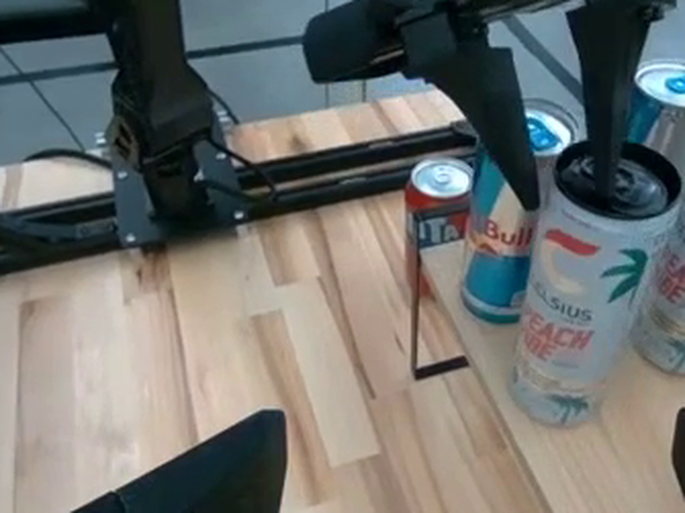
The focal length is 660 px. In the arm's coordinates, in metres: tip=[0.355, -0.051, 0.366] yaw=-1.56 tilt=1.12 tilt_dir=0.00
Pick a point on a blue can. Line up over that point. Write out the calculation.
Blue can: pixel (501, 223)
Where the gripper would land: below the image
Error right in the image ≈ 0.032 m
Error up in the image ≈ 0.223 m
Image right, in the arm's axes = (cos(yaw), sin(yaw)) = (cos(-1.56), sin(-1.56)) = (0.011, -1.000)
Image up, in the arm's axes = (-sin(yaw), cos(yaw)) = (1.000, 0.011)
Move = error right · image right + error up · image up = 0.032 · (0.011, -1.000) + 0.223 · (1.000, 0.011) = (0.223, -0.030) m
Goal = tip + move = (0.355, -0.051) + (0.223, -0.030) = (0.578, -0.081) m
Distance to move = √(0.223² + (-0.030)²) = 0.225 m
Lined up to begin with (within 0.02 m)? 0.225 ≥ 0.02, so no
